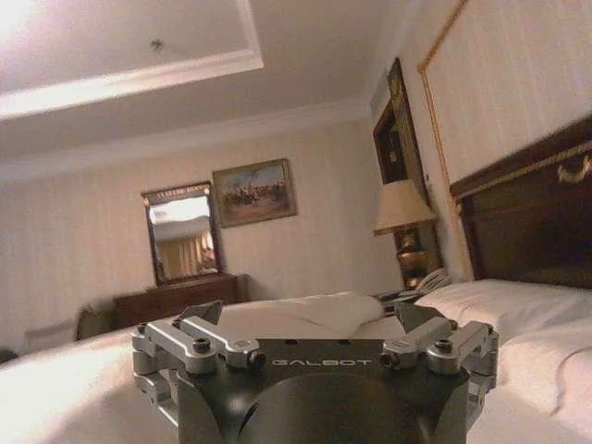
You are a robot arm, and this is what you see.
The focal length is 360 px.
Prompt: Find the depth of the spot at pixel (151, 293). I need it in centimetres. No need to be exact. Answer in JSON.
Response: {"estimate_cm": 317}

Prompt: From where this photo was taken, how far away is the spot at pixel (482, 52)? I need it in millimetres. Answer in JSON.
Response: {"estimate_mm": 1525}

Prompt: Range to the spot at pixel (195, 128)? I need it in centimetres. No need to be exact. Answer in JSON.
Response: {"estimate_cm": 372}

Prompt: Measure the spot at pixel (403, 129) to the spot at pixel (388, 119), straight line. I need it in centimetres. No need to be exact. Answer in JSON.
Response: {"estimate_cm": 57}

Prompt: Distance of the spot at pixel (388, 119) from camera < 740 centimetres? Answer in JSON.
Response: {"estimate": true}

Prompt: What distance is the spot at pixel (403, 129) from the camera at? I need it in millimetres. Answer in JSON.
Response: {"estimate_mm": 2642}

